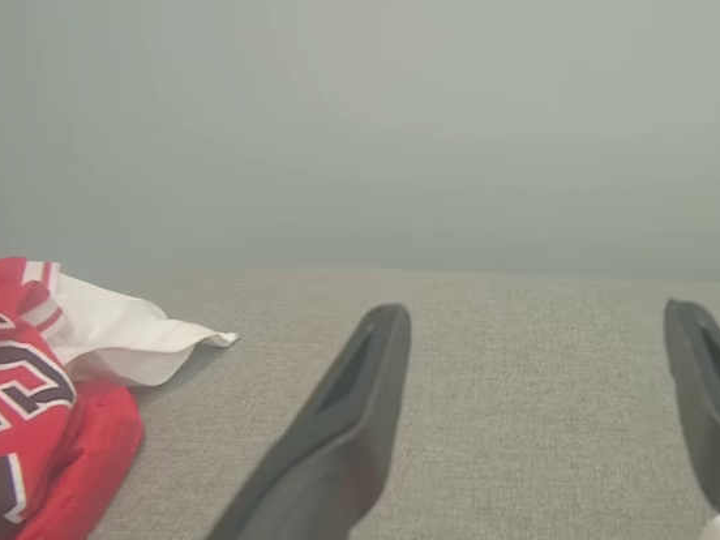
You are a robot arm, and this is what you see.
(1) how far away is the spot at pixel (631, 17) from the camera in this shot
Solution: 57.3 centimetres.
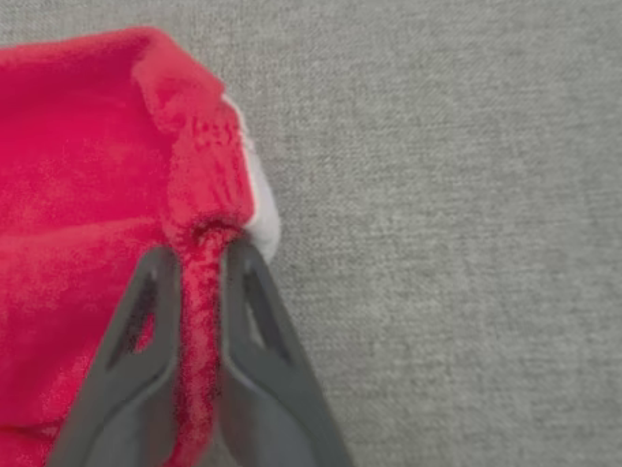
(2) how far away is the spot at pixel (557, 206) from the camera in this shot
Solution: 13.4 centimetres.
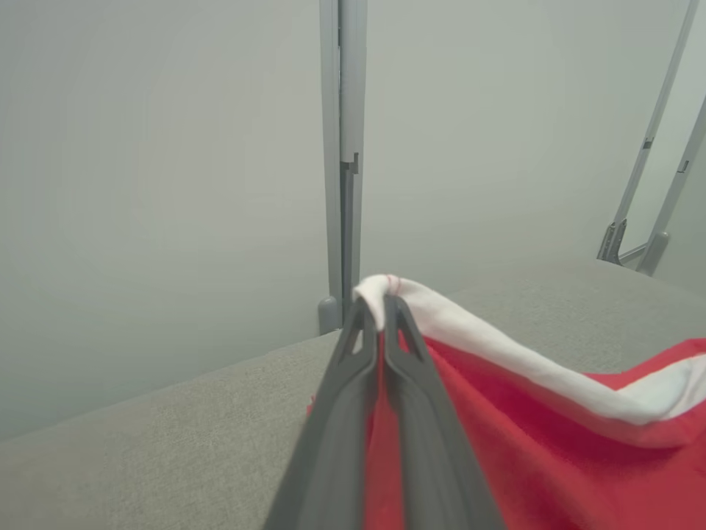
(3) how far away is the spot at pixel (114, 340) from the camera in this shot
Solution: 53.8 centimetres.
